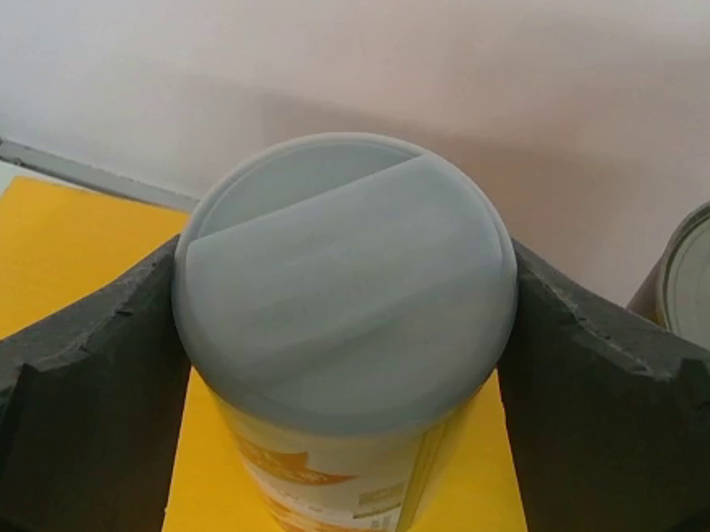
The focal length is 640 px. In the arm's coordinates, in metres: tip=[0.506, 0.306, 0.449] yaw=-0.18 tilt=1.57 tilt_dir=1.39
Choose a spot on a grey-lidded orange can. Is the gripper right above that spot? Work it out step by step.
Grey-lidded orange can: at (340, 274)
Going straight down, the gripper lands at: (346, 248)
Gap right in the image ~ -0.001 m
Gap up in the image ~ -0.021 m
Image right, in the arm's axes = (cos(yaw), sin(yaw)) = (cos(-0.18), sin(-0.18)) = (0.984, -0.179)
Image up, in the arm's axes = (-sin(yaw), cos(yaw)) = (0.179, 0.984)
Move = gap right * image right + gap up * image up = -0.001 * (0.984, -0.179) + (-0.021) * (0.179, 0.984) = (-0.005, -0.020) m
New position = tip + move = (0.506, 0.306) + (-0.005, -0.020) = (0.501, 0.286) m
Distance to move = sqrt((-0.005)**2 + (-0.020)**2) = 0.021 m
Lined up (within 0.02 m)? 0.021 >= 0.02, so no
